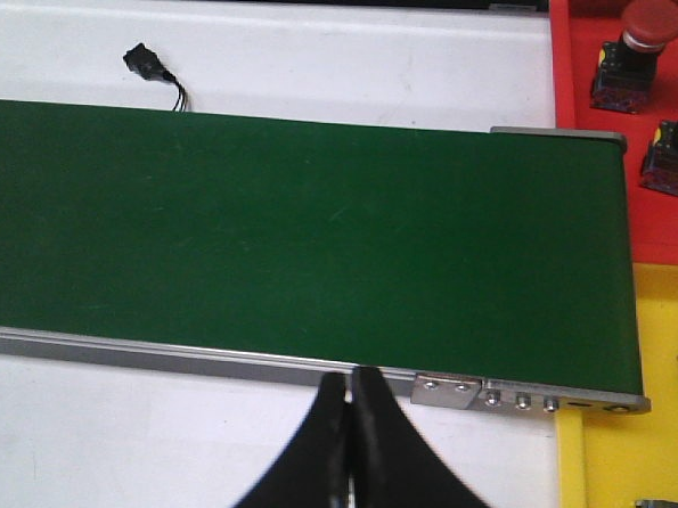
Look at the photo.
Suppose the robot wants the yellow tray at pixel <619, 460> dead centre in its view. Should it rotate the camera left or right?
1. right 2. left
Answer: 1. right
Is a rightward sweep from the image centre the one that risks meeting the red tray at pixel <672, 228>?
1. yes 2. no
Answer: 1. yes
